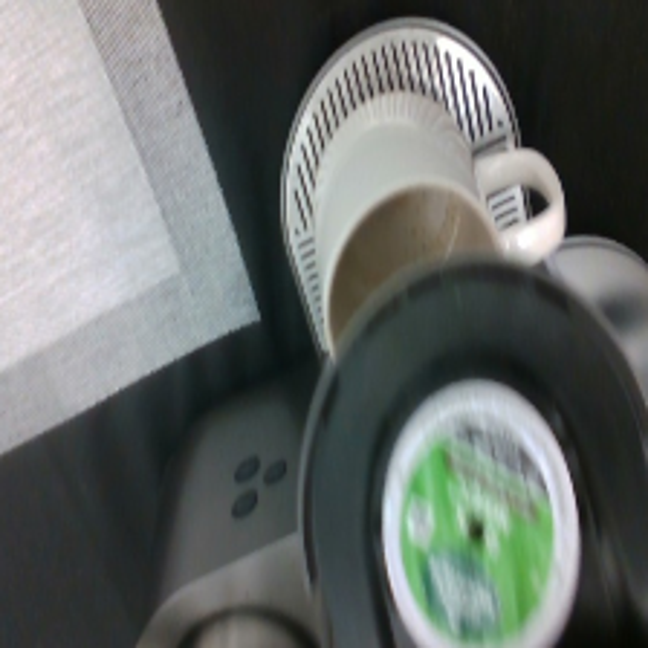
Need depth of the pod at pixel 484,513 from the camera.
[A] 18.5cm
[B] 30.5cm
A
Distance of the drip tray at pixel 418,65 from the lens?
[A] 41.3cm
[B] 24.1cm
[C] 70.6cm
A
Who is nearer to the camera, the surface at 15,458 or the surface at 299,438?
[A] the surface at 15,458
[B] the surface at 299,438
B
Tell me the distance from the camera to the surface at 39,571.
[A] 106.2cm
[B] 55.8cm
B
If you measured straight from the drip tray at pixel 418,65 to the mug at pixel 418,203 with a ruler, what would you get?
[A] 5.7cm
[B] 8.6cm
A
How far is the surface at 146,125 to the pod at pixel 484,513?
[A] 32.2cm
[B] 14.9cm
A
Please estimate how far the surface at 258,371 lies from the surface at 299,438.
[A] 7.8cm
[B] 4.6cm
A
